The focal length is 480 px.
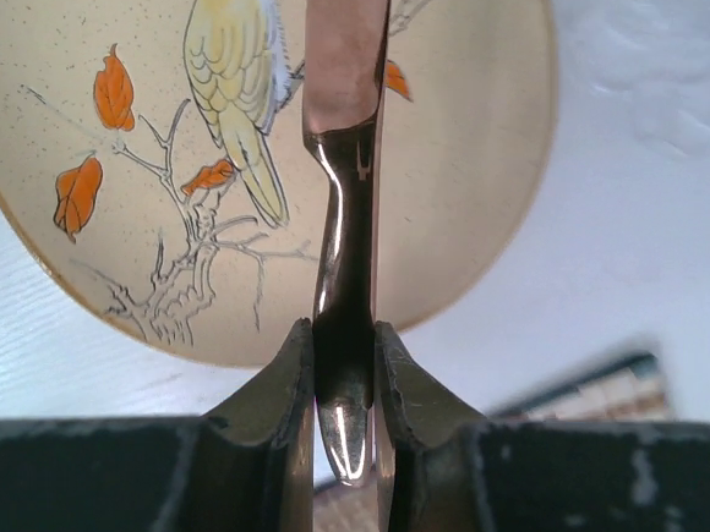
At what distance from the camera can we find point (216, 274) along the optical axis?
7.45 inches

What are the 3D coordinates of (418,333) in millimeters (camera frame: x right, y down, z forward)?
(28, 30, 211)

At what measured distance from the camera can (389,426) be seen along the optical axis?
0.242ft

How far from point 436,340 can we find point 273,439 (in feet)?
0.52

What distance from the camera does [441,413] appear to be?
0.260 feet

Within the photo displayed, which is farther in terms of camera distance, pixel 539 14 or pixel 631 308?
pixel 631 308

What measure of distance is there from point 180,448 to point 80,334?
20.3 centimetres

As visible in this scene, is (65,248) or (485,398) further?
(485,398)

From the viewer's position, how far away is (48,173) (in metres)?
0.17

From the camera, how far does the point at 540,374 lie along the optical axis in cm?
21.9

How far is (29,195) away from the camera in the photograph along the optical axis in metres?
0.17

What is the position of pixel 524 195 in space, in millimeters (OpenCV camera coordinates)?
(62, -26, 175)

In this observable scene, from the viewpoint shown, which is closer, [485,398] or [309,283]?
[309,283]

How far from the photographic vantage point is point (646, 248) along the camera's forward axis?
0.21m

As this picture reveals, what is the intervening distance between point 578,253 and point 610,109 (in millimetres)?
60

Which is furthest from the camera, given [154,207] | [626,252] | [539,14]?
[626,252]

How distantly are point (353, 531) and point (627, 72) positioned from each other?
24.2 cm

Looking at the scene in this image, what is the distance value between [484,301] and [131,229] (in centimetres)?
14.9

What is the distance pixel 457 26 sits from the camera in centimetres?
17.2

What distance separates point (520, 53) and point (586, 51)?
42 mm

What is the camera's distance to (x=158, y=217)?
185 millimetres

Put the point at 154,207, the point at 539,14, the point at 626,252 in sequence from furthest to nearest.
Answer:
the point at 626,252
the point at 154,207
the point at 539,14

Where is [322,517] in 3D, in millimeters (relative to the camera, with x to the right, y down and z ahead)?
(-16, 124, 230)
